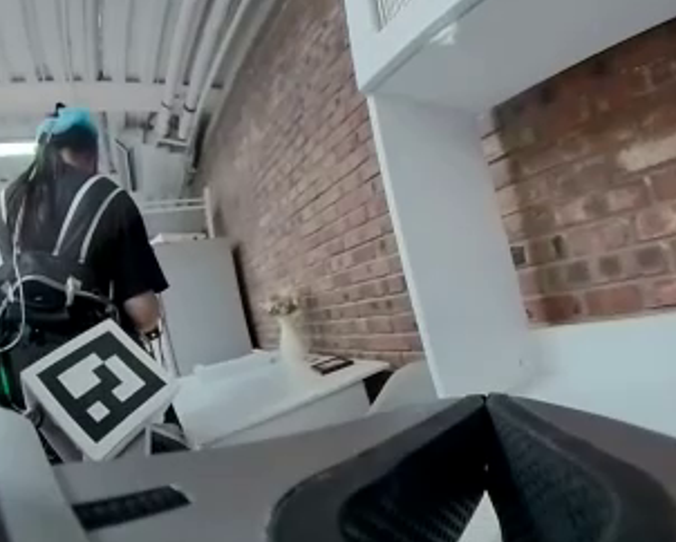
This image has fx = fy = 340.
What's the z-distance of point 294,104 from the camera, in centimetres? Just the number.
143.6
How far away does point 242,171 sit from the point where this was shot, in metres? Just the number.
2.199
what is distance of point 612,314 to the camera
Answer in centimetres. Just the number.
45.3
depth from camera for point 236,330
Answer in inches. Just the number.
95.2
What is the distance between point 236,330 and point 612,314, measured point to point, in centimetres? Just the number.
229.2
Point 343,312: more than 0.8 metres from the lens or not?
Yes
